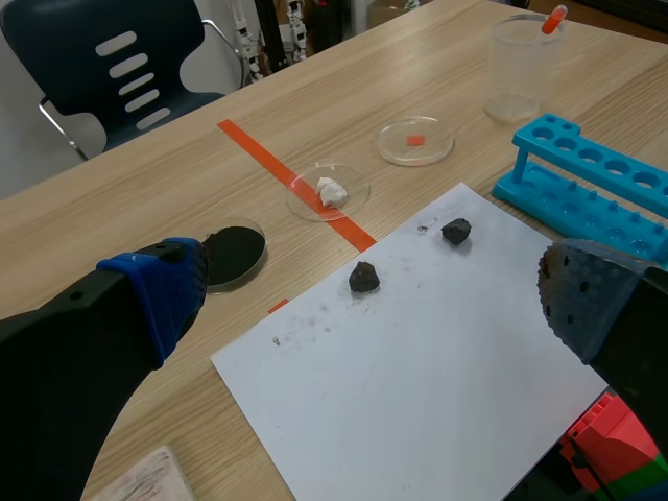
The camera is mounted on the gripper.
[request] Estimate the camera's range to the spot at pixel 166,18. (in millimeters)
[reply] 1066
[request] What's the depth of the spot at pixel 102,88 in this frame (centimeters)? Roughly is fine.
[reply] 103
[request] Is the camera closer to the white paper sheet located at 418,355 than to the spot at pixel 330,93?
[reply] Yes.
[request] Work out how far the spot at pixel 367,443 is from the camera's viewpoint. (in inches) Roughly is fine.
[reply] 11
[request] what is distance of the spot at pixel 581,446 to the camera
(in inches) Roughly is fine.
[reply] 10
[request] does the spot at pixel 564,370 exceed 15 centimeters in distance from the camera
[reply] Yes.
